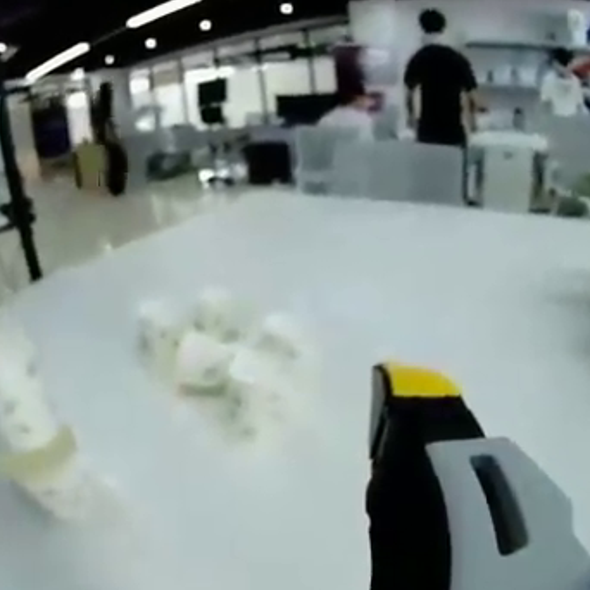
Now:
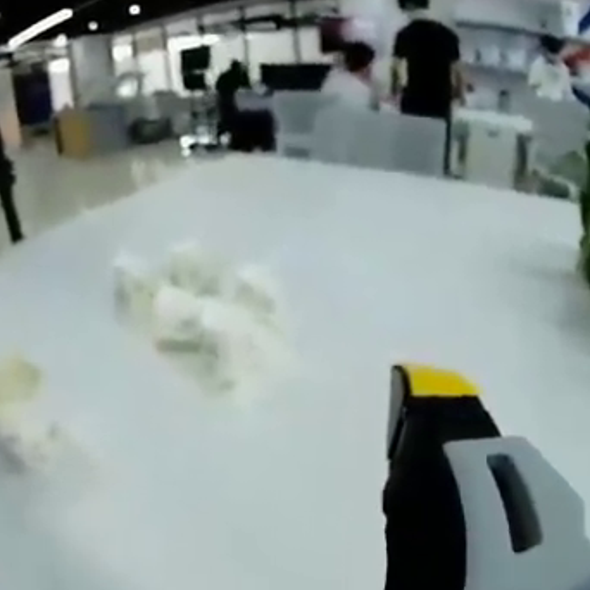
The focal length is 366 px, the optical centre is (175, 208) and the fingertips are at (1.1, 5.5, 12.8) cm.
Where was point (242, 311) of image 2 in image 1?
[265, 357]
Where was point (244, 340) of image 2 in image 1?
[267, 388]
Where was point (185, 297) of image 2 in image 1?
[208, 342]
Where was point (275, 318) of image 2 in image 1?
[298, 364]
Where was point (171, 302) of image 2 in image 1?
[194, 347]
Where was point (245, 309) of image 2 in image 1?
[269, 355]
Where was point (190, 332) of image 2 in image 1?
[213, 378]
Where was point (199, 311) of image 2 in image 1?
[222, 358]
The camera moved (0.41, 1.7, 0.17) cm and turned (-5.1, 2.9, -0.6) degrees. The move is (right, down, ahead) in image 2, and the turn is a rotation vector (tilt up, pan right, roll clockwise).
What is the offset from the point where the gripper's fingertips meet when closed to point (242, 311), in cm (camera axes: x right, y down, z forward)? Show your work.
In image 1: (265, 357)
Lens distortion: too large to triangulate
Depth by eye ≈ 32.2 cm
Right of the camera ≈ 6.1 cm
Down from the camera ≈ 9.5 cm
From the fingertips = (right, down, depth) - fingertips = (6.1, 9.5, 32.2) - (1.1, 5.5, 12.8) = (5.0, 4.0, 19.4) cm
Between the fingers? no
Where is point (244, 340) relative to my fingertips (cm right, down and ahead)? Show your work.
In image 1: (267, 388)
Lens distortion: too large to triangulate
Depth by eye ≈ 29.4 cm
Right of the camera ≈ 5.9 cm
Down from the camera ≈ 11.3 cm
From the fingertips = (right, down, depth) - fingertips = (5.9, 11.3, 29.4) - (1.1, 5.5, 12.8) = (4.8, 5.8, 16.6) cm
Between the fingers? no
